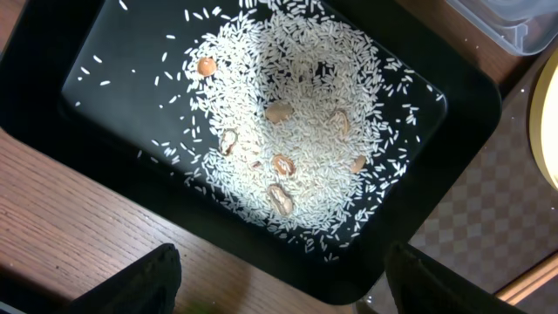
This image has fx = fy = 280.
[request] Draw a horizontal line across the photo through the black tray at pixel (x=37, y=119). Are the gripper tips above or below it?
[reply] Below.
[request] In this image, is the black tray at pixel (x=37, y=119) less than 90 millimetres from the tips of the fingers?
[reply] No.
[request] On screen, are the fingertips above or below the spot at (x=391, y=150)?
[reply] Below.
